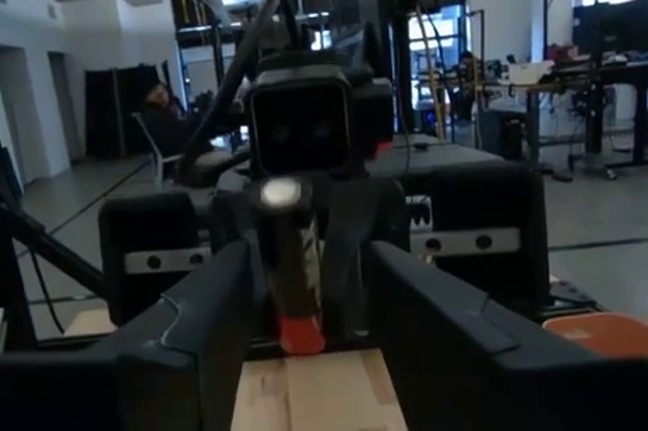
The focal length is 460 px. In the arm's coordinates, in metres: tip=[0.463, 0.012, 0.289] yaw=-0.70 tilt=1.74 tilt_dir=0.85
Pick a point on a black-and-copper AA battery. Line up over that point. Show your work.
Black-and-copper AA battery: pixel (281, 194)
Where the gripper would land: (305, 259)
Error right in the picture ≈ -0.004 m
Error up in the picture ≈ -0.001 m
Picture right, in the arm's axes = (cos(yaw), sin(yaw)) = (cos(-0.70), sin(-0.70)) = (0.765, -0.644)
Picture up, in the arm's axes = (-sin(yaw), cos(yaw)) = (0.644, 0.765)
Move = error right · picture right + error up · picture up = -0.004 · (0.765, -0.644) + (-0.001) · (0.644, 0.765) = (-0.004, 0.002) m
Goal = tip + move = (0.463, 0.012) + (-0.004, 0.002) = (0.459, 0.014) m
Distance to move = √((-0.004)² + 0.002²) = 0.004 m
Lined up before moving (within 0.02 m)? 0.004 < 0.02, so yes
